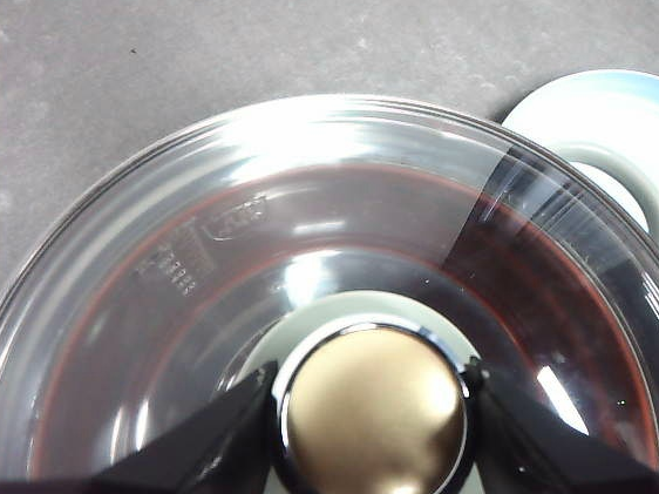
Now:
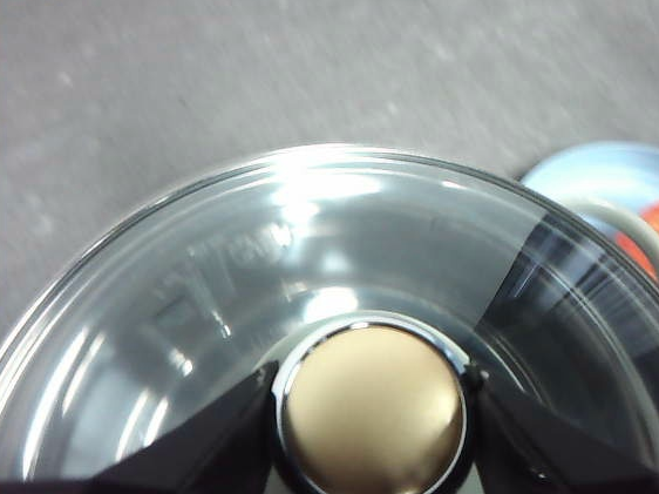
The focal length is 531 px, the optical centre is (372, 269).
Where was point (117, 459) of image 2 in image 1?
[111, 454]
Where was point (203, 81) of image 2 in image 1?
[152, 25]
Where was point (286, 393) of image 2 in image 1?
moved
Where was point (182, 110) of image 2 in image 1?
[133, 61]
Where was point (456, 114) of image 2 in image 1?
[431, 45]
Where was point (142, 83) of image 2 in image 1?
[86, 33]
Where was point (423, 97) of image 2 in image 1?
[395, 28]
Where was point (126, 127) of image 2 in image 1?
[74, 84]
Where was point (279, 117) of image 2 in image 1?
[240, 61]
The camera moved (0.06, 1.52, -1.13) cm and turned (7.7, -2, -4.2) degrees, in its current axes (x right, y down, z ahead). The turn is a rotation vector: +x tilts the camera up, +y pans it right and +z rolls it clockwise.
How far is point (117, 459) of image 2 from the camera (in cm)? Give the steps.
In image 1: (111, 454)
Lens distortion: small
With the camera's turn undone = (111, 454) rotated by (-7.7, 2, 4.2) degrees = (104, 514)
Shift in y = 514 − 459 = 55 px
Pixels from centre = 514 − 269 = 245 px
Depth = (focal length × move down − pixels from centre × move ahead) / shift = (531 × 1.52 − 245 × (-1.13)) / 55 = (807.12 − (-276.85)) / 55 = 1083.97 / 55 = 19.7 cm
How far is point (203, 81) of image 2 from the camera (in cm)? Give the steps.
In image 1: (152, 25)
Lens distortion: small
With the camera's turn undone = (152, 25) rotated by (-7.7, 2, 4.2) degrees = (199, 96)
Shift in y = 96 − 81 = 15 px
Pixels from centre = 96 − 269 = -173 px
Depth = (focal length × move down − pixels from centre × move ahead) / shift = (531 × 1.52 − (-173) × (-1.13)) / 15 = (807.12 − 195.49) / 15 = 611.63 / 15 = 40.8 cm
